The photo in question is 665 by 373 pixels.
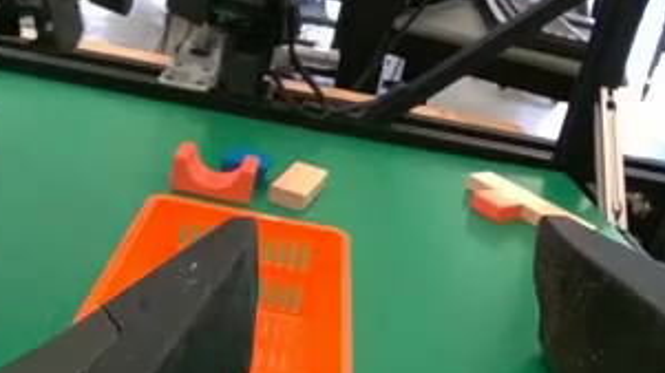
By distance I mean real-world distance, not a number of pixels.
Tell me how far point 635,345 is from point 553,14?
0.665 metres

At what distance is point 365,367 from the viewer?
395 millimetres

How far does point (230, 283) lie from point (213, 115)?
63.3 cm

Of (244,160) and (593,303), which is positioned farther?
(244,160)

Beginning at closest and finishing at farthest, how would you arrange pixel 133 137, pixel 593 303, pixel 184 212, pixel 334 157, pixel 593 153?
pixel 593 303
pixel 184 212
pixel 133 137
pixel 334 157
pixel 593 153

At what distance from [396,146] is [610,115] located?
21.6cm

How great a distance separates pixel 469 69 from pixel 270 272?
0.383m

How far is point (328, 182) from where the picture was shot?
61.1 centimetres

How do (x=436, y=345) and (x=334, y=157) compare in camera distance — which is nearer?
(x=436, y=345)

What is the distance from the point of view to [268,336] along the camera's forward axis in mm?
394

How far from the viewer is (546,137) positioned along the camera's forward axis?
2.653ft

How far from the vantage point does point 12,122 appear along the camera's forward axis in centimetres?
58.6

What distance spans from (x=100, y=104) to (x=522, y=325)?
16.80 inches

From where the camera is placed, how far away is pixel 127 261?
13.37 inches

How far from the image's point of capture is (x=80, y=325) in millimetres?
71

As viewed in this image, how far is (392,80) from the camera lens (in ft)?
3.671

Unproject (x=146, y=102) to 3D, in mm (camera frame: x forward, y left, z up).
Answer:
(697, 182, 83)

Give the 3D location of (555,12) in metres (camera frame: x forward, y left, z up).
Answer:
(0.689, -0.218, 0.171)

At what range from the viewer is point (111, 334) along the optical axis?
2.73 inches

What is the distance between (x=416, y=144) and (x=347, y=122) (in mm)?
74

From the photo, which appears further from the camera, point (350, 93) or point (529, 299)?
point (350, 93)

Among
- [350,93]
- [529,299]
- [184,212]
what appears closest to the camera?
[184,212]

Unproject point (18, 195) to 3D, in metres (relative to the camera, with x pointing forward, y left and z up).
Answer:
(0.482, 0.212, -0.006)
